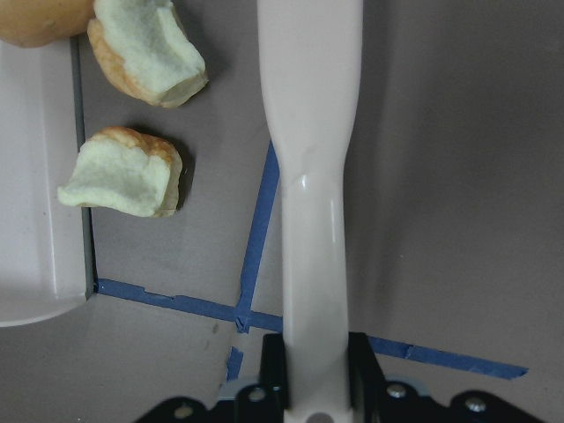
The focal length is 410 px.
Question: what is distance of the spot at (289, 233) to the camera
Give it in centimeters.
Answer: Around 15.1 cm

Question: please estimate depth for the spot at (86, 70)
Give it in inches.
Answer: Around 9.4 in

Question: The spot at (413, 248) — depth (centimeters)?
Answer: Around 25.2 cm

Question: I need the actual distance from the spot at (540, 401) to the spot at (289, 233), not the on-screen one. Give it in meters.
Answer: Around 0.231 m

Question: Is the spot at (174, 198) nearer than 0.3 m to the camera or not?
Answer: Yes

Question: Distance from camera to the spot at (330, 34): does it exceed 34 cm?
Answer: No

